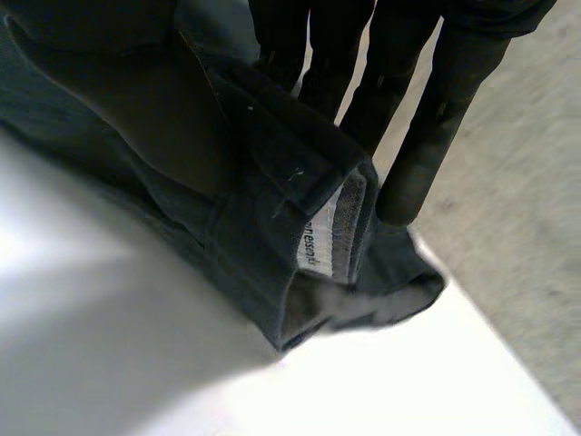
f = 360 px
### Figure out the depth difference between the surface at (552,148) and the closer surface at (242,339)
roughly 321 mm

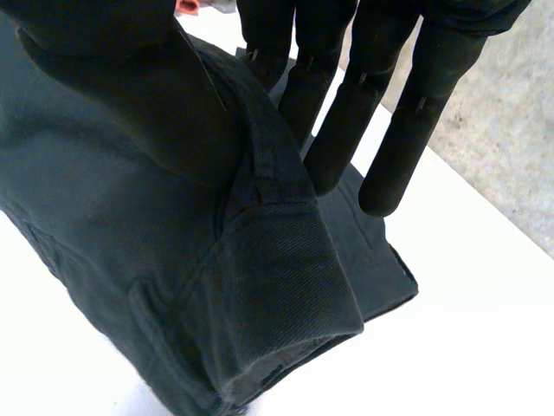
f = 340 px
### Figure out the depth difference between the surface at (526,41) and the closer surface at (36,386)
roughly 375 mm

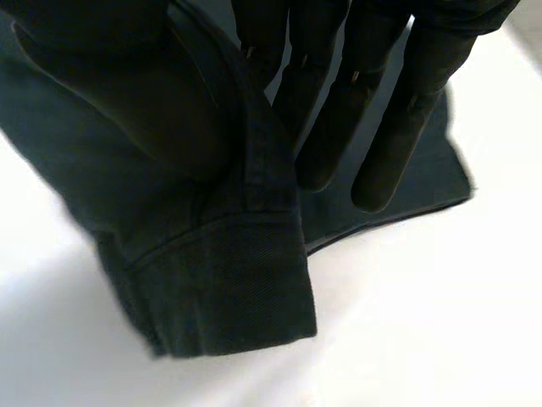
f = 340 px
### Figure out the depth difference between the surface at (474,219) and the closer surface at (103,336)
roughly 163 mm

